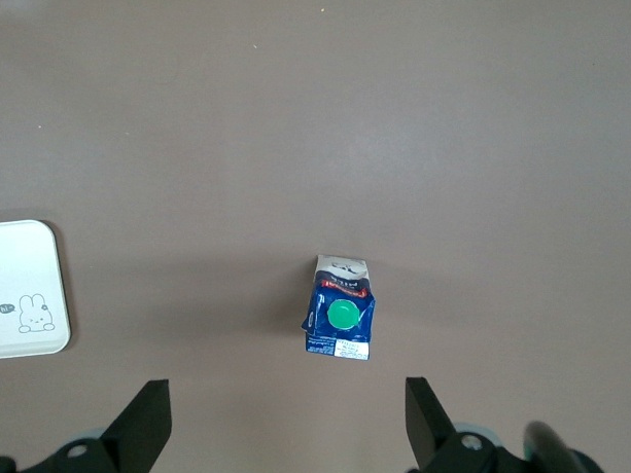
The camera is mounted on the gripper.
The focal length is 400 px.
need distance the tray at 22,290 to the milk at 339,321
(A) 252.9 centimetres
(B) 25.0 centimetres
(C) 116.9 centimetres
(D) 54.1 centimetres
(D) 54.1 centimetres
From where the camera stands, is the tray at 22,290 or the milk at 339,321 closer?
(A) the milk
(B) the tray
(A) the milk
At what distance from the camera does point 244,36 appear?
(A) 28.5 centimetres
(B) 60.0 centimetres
(B) 60.0 centimetres
